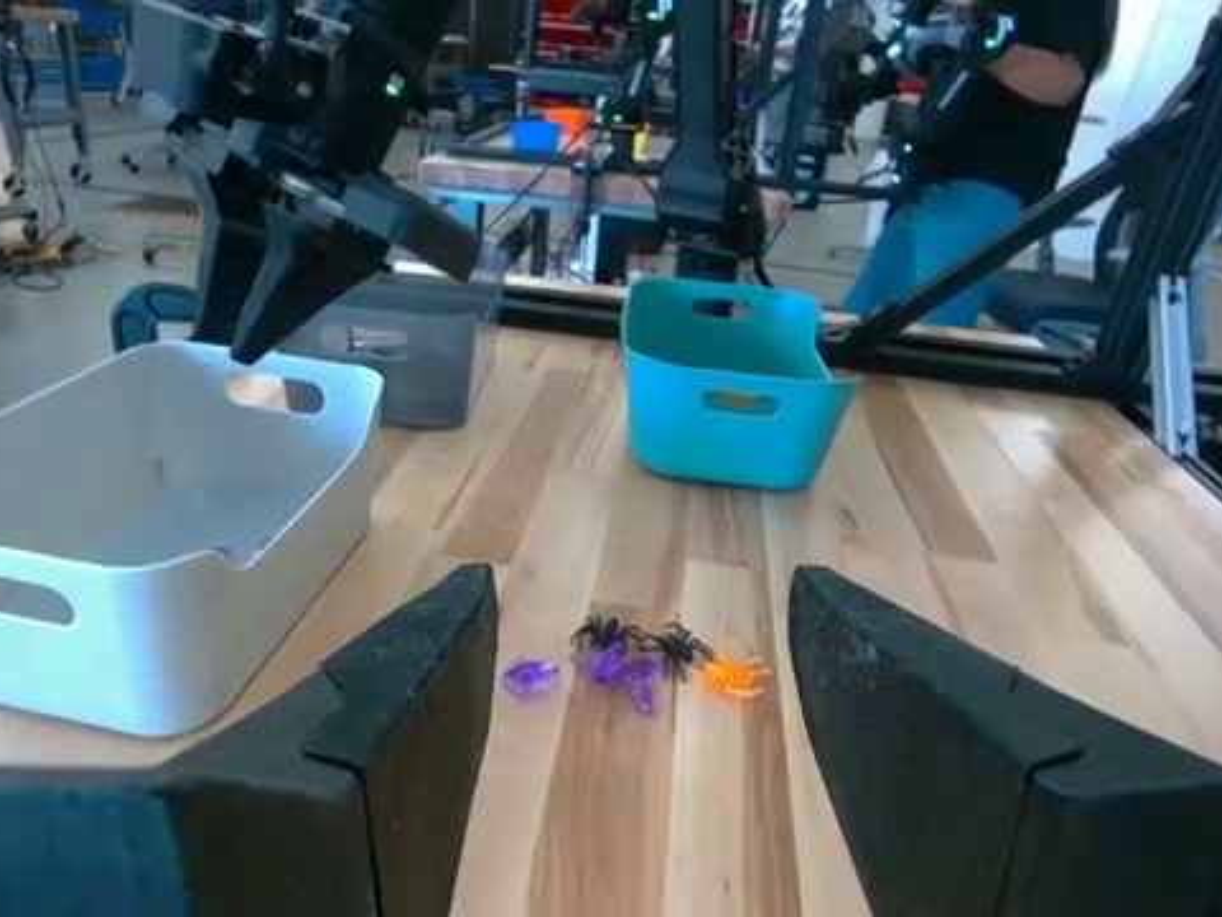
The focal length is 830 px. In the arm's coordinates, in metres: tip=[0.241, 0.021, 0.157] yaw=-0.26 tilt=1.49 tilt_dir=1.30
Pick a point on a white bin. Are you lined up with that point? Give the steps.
White bin: at (108, 538)
Going straight down, the gripper lands: below the picture
Gap right in the picture ≈ -0.236 m
Gap up in the picture ≈ 0.265 m
Picture right, in the arm's axes = (cos(yaw), sin(yaw)) = (cos(-0.26), sin(-0.26)) = (0.966, -0.257)
Picture up, in the arm's axes = (-sin(yaw), cos(yaw)) = (0.257, 0.966)
Move = gap right × picture right + gap up × picture up = -0.236 × (0.966, -0.257) + 0.265 × (0.257, 0.966) = (-0.160, 0.317) m
New position = tip + move = (0.241, 0.021) + (-0.160, 0.317) = (0.081, 0.338) m
Distance to move = √((-0.160)² + 0.317²) = 0.355 m
Lined up (within 0.02 m)? 0.355 ≥ 0.02, so no
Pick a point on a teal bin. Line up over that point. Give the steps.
Teal bin: at (737, 398)
Going straight down, the gripper lands: below the picture
Gap right in the picture ≈ 0.093 m
Gap up in the picture ≈ 0.384 m
Picture right, in the arm's axes = (cos(yaw), sin(yaw)) = (cos(-0.26), sin(-0.26)) = (0.966, -0.257)
Picture up, in the arm's axes = (-sin(yaw), cos(yaw)) = (0.257, 0.966)
Move = gap right × picture right + gap up × picture up = 0.093 × (0.966, -0.257) + 0.384 × (0.257, 0.966) = (0.189, 0.347) m
New position = tip + move = (0.241, 0.021) + (0.189, 0.347) = (0.430, 0.368) m
Distance to move = √(0.189² + 0.347²) = 0.395 m
Lined up before the move (within 0.02 m)? 0.395 ≥ 0.02, so no
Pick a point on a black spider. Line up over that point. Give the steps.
Black spider: at (675, 640)
Going straight down, the gripper lands: below the picture
Gap right in the picture ≈ 0.045 m
Gap up in the picture ≈ 0.217 m
Picture right, in the arm's axes = (cos(yaw), sin(yaw)) = (cos(-0.26), sin(-0.26)) = (0.966, -0.257)
Picture up, in the arm's axes = (-sin(yaw), cos(yaw)) = (0.257, 0.966)
Move = gap right × picture right + gap up × picture up = 0.045 × (0.966, -0.257) + 0.217 × (0.257, 0.966) = (0.099, 0.198) m
New position = tip + move = (0.241, 0.021) + (0.099, 0.198) = (0.340, 0.219) m
Distance to move = √(0.099² + 0.198²) = 0.221 m
Lined up before the move (within 0.02 m)? 0.221 ≥ 0.02, so no
